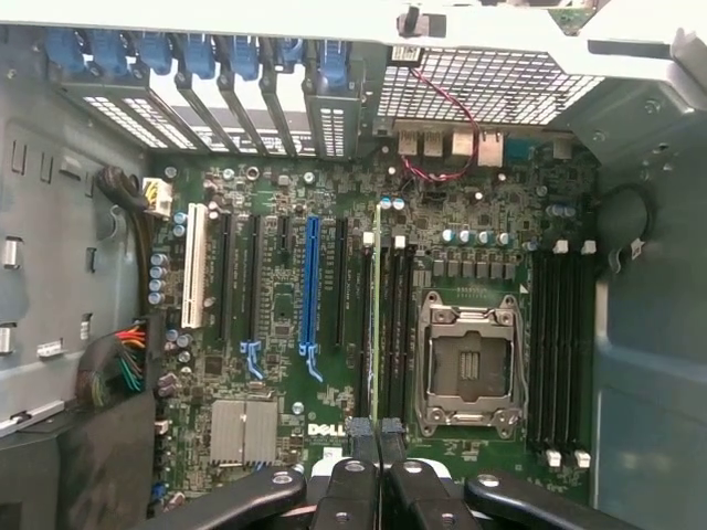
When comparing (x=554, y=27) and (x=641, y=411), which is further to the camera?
(x=641, y=411)

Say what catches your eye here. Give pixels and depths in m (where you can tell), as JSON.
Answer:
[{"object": "CPU socket", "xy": [466, 366], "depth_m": 0.311}, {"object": "ram", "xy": [378, 310]}]

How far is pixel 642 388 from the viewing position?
0.265 meters

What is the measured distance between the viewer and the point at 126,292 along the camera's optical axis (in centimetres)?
29.4

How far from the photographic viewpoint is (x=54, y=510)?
0.629 feet

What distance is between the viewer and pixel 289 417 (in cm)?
30.9

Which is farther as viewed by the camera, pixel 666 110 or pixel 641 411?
pixel 641 411

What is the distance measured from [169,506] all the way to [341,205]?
24.2 cm

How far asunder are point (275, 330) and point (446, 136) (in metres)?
0.182

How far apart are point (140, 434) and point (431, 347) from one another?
19.6cm

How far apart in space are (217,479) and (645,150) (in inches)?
13.55

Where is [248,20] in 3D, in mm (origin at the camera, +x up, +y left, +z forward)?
(96, 40, 166)

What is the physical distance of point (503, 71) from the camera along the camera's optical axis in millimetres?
216

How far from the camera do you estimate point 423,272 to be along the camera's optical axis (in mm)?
315

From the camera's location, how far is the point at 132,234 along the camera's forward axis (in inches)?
11.81

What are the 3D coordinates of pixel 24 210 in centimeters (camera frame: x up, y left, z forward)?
(2.7, 15.1, 19.8)

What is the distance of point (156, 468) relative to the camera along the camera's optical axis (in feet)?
0.985

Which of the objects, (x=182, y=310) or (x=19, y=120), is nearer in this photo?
(x=19, y=120)
